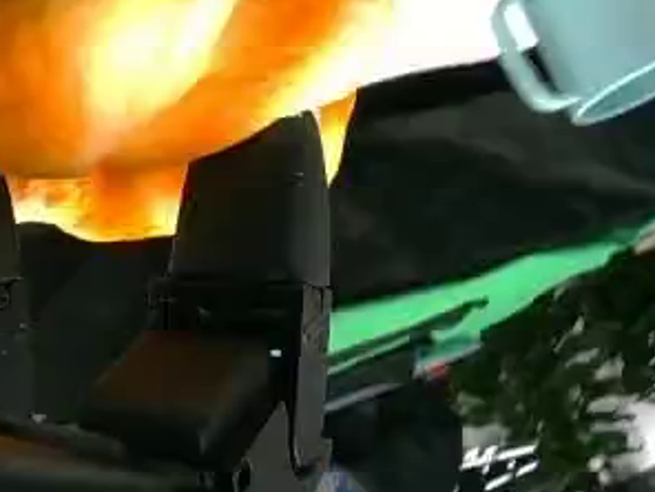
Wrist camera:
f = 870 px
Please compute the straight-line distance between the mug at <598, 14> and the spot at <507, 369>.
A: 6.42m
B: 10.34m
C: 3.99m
C: 3.99m

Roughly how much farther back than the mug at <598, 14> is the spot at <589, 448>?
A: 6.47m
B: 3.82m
B: 3.82m

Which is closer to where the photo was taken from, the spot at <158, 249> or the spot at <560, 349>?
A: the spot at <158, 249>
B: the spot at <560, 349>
A: the spot at <158, 249>

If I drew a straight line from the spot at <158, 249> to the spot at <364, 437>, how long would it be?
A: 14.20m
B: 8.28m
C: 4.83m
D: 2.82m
D: 2.82m

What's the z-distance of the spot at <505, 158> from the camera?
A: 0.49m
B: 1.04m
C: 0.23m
B: 1.04m

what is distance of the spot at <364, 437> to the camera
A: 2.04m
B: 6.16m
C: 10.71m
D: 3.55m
D: 3.55m

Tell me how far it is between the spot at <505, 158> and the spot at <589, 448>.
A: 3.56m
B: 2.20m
A: 3.56m

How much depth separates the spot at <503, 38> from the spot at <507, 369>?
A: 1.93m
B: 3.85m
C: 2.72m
B: 3.85m

